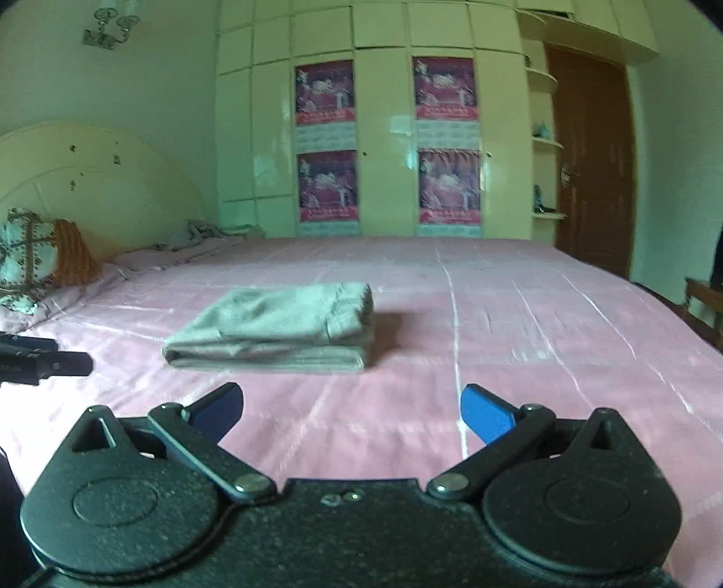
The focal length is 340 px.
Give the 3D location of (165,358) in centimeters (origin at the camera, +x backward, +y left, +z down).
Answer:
(-42.0, 27.2, 7.2)

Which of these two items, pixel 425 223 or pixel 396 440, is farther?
pixel 425 223

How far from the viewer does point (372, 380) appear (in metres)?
0.379

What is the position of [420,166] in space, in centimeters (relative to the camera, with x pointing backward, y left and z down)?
(-188.6, -39.1, -85.6)

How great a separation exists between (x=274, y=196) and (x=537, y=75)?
2002 millimetres

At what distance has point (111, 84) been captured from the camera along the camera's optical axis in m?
0.986

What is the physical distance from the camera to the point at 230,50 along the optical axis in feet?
5.706

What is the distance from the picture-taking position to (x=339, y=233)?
210.0 centimetres

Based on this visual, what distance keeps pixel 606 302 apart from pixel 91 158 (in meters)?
1.819

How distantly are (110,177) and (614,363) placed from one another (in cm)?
179.1

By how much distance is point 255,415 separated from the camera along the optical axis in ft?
1.038

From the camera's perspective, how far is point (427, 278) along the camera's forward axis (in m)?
0.764

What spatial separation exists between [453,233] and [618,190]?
1.668m

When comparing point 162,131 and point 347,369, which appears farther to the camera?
point 162,131

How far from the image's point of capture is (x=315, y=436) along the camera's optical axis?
0.935 feet

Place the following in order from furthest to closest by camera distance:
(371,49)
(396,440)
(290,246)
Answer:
(371,49)
(290,246)
(396,440)

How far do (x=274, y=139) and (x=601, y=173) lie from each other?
252.5 cm

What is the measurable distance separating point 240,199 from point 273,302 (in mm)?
1859

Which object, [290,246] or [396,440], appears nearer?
[396,440]

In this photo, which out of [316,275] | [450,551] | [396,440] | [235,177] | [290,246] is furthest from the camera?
[235,177]

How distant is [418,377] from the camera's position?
0.376 meters

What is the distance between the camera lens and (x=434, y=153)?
1.842 meters

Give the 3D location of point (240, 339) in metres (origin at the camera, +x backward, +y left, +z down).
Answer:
(-0.409, 0.147, 0.040)
